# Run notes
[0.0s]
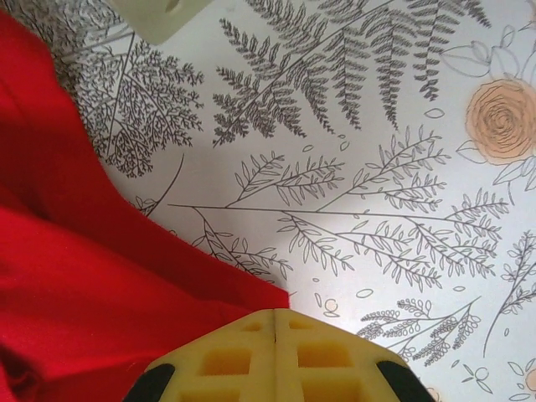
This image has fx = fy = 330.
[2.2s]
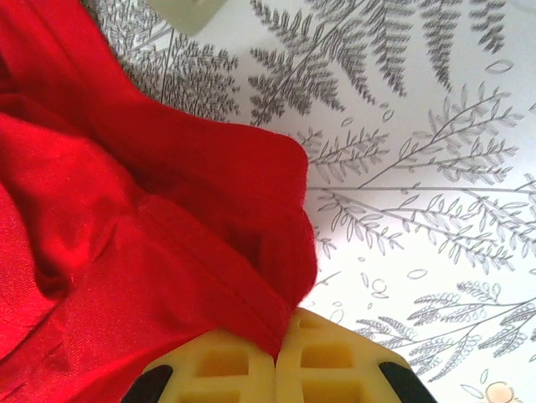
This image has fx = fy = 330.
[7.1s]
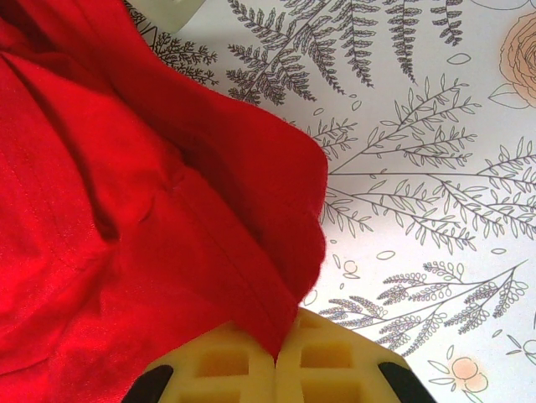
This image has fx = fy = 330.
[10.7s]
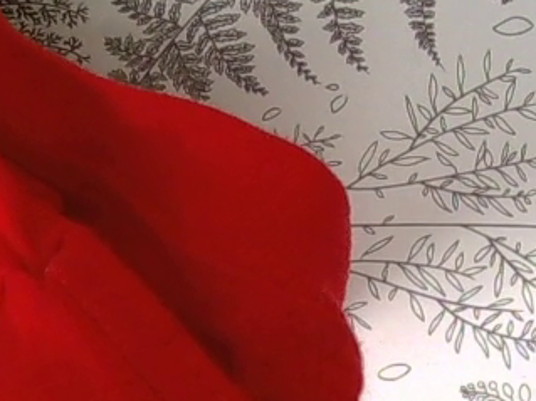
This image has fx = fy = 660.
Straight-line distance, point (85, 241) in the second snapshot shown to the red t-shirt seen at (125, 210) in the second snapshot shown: 2.9 cm.
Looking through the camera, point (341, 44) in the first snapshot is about 14.7 cm away.
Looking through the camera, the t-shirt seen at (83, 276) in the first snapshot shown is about 12.5 cm away.
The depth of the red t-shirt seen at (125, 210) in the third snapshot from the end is 14.5 cm.
